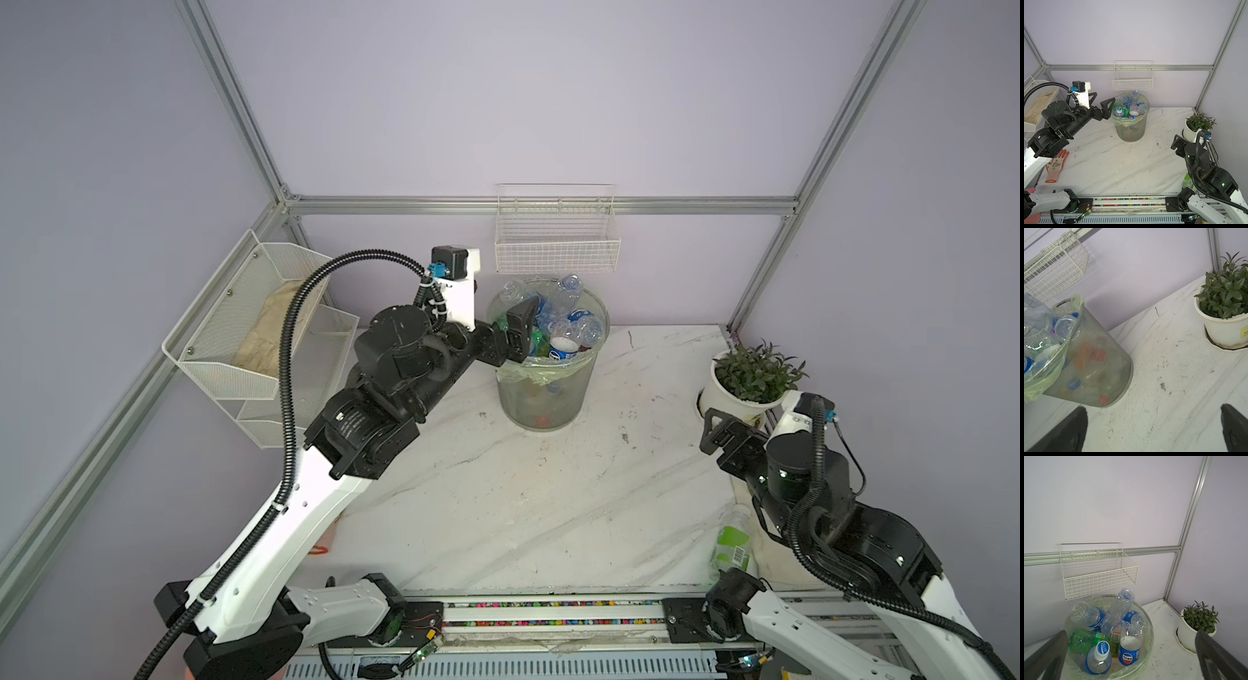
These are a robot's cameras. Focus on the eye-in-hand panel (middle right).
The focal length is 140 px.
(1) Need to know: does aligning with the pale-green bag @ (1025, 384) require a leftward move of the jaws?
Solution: yes
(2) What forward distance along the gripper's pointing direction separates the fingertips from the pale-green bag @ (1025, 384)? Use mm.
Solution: 141 mm
